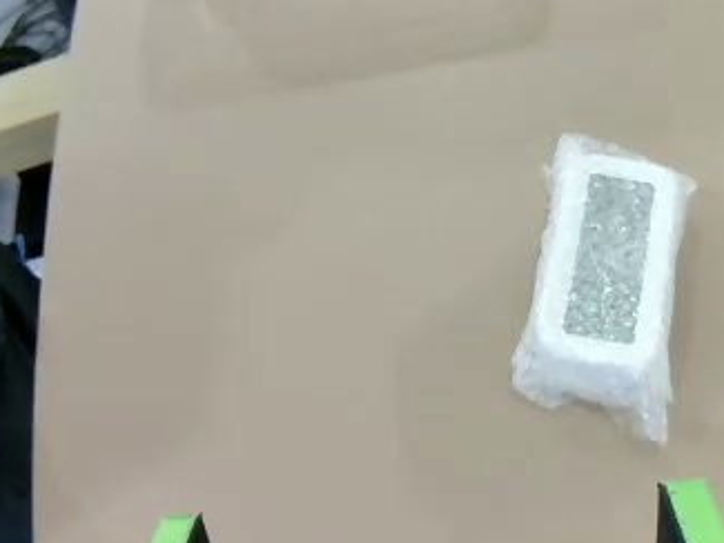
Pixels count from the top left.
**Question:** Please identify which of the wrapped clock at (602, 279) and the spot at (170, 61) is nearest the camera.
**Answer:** the wrapped clock at (602, 279)

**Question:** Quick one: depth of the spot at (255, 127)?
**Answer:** 60.7 cm

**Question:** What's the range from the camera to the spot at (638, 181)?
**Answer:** 47.2 cm

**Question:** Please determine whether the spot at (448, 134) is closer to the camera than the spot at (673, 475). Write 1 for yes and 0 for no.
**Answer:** 0

